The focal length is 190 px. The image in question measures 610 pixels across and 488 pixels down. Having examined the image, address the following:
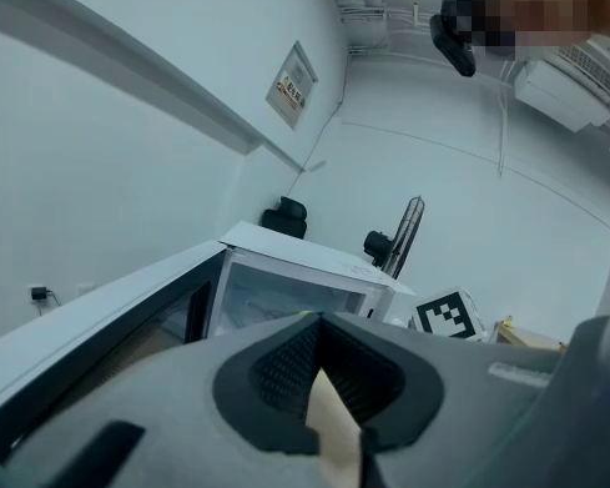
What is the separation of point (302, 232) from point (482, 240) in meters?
1.612

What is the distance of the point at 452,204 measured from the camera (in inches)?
51.67

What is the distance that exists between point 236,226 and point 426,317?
1.424 ft

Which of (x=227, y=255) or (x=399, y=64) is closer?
(x=227, y=255)

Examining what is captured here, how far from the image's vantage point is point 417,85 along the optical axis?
4.312 feet

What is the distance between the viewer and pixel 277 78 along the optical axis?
974 millimetres

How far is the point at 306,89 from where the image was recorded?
1.260 m

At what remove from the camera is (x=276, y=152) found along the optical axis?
4.430ft

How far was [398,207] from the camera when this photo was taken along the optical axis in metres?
1.488

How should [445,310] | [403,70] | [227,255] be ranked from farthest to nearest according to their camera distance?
[403,70]
[227,255]
[445,310]

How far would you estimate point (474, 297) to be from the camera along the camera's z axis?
1.263 meters

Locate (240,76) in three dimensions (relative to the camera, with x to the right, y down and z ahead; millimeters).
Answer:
(-358, -868, 748)

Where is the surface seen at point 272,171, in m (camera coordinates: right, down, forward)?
(-0.262, -0.571, 1.420)

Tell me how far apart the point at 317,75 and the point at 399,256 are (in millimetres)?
1603

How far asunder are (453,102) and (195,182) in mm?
2304

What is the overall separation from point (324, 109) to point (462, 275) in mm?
1982

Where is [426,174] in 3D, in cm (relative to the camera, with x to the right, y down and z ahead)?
(105.0, -59.1, 138.3)

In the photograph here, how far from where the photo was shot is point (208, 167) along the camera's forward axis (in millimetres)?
1026

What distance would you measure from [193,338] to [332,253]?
40.2 centimetres

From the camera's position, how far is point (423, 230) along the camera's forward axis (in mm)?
1415

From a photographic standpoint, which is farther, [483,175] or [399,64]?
[399,64]

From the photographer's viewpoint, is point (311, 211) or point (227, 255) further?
point (311, 211)

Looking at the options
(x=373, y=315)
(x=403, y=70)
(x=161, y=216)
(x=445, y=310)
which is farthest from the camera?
(x=403, y=70)
